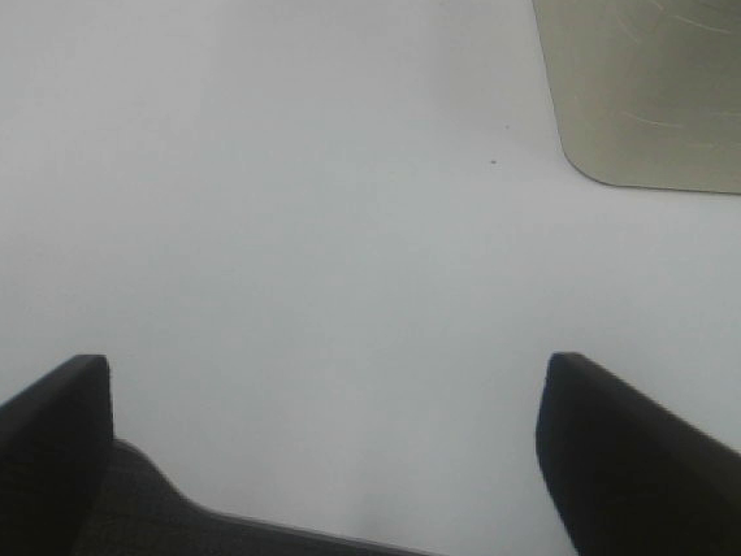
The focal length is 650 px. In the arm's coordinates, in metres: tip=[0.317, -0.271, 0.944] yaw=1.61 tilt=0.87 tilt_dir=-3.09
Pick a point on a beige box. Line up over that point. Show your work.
Beige box: pixel (650, 60)
Spot straight below the gripper: (323, 520)
Offset right in the image ≈ 0.167 m
Offset up in the image ≈ 0.207 m
Image right, in the arm's axes = (cos(yaw), sin(yaw)) = (cos(1.61), sin(1.61)) = (-0.039, 0.999)
Image up, in the arm's axes = (-sin(yaw), cos(yaw)) = (-0.999, -0.039)
Move = offset right × image right + offset up × image up = 0.167 × (-0.039, 0.999) + 0.207 × (-0.999, -0.039) = (-0.213, 0.159) m
Goal = tip + move = (0.317, -0.271) + (-0.213, 0.159) = (0.104, -0.112) m
Length of the move = √((-0.213)² + 0.159²) = 0.266 m
Already lined up (within 0.02 m)? 0.266 ≥ 0.02, so no
